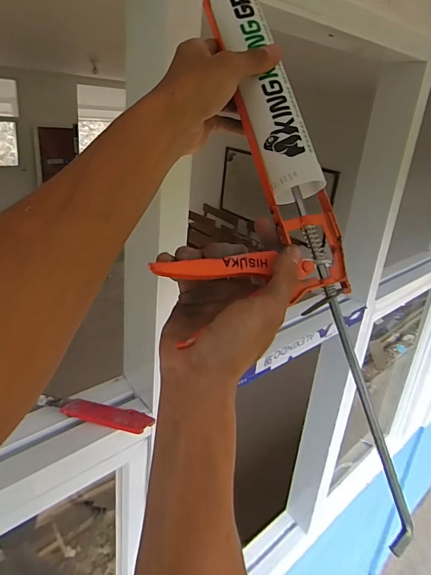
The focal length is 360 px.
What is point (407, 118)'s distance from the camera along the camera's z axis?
0.742 meters

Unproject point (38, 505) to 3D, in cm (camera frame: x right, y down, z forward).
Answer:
(-24.8, 29.6, 56.0)

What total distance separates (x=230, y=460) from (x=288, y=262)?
5.77 inches

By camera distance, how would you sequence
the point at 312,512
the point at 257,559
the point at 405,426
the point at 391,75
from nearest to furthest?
the point at 391,75 → the point at 312,512 → the point at 257,559 → the point at 405,426

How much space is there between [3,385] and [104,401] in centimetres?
45.0

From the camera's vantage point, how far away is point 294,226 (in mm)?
301

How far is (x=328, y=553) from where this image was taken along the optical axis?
6.897ft

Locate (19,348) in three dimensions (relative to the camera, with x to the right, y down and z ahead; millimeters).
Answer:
(-92, 27, 177)

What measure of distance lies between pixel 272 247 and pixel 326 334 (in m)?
0.612

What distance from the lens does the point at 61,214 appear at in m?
0.192

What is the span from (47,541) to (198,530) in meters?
2.401

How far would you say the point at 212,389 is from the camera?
9.93 inches

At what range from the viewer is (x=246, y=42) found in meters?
0.294

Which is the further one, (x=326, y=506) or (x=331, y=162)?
(x=326, y=506)

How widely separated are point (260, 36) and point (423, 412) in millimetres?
1791

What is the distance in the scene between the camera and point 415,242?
4.532ft

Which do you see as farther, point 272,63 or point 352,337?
point 352,337

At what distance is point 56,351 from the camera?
203 mm

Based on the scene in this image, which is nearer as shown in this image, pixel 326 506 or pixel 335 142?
pixel 335 142

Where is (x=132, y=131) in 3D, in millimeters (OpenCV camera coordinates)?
(-54, -103, 223)

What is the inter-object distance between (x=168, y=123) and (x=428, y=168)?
4.368 feet

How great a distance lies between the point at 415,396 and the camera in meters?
1.644

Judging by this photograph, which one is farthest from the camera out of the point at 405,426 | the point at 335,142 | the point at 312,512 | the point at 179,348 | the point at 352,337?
the point at 405,426
